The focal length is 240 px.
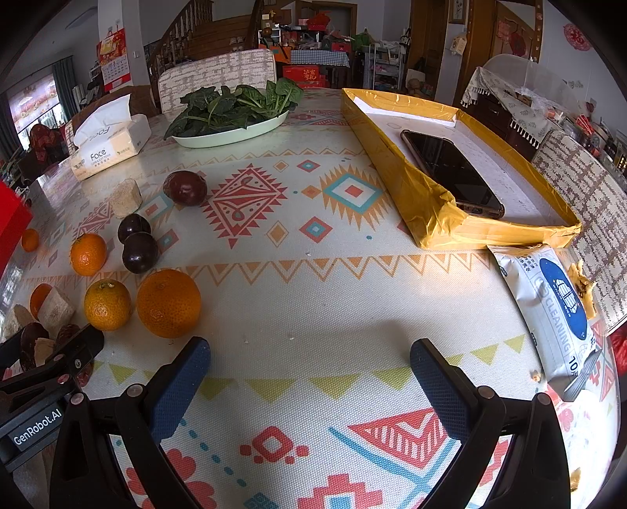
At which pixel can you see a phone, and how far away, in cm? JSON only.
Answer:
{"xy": [451, 171], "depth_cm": 20.0}

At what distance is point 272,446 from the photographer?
3.41 inches

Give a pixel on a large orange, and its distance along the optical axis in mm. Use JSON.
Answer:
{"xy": [168, 302], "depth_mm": 98}

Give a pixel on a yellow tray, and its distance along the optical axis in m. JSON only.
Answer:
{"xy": [442, 219], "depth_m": 0.124}

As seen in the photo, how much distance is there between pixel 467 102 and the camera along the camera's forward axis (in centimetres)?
104.1

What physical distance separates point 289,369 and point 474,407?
0.08m

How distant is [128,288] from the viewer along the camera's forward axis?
0.14 m

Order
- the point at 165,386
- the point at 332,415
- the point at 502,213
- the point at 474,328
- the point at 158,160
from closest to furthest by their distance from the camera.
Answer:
the point at 165,386 → the point at 332,415 → the point at 474,328 → the point at 502,213 → the point at 158,160

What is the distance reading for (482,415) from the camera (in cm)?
4.9

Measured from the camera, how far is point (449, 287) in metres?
0.14

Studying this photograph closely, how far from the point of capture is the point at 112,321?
0.332ft

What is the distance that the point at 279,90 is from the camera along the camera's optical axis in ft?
0.77

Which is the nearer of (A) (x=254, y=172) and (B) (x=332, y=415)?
(B) (x=332, y=415)

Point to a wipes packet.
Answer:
[556, 316]

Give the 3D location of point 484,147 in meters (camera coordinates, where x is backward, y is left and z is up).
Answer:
(-0.273, -0.281, 0.199)

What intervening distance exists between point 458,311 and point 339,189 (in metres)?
0.13

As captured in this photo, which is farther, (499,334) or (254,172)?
(254,172)

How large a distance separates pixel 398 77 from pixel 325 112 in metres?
3.62

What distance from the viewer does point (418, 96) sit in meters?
2.29

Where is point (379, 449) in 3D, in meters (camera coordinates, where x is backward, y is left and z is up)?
(-0.084, -0.032, -0.082)

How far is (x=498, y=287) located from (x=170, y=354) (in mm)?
217
